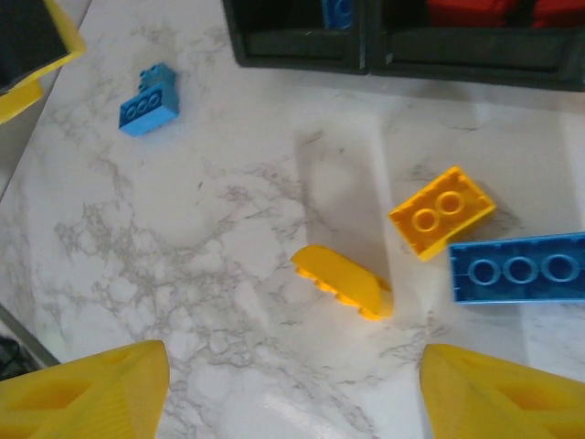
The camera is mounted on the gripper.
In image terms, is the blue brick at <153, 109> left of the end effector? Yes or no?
yes

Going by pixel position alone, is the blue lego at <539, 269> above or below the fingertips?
The blue lego at <539, 269> appears above the fingertips in the shot.

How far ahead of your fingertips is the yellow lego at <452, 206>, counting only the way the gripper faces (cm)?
Around 11.7 centimeters to go.

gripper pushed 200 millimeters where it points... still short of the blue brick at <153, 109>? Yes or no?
yes

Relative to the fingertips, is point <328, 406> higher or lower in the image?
In the image, point <328, 406> appears lower than the fingertips.

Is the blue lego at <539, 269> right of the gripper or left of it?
Going by the photo, right.

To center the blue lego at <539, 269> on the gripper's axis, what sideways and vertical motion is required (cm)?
You'd move 11.8 centimeters to the right and 2.1 centimeters down.

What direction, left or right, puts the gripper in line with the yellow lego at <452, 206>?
Easy: right.

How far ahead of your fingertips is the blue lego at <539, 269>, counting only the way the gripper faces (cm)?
The blue lego at <539, 269>: 7.9 centimeters.

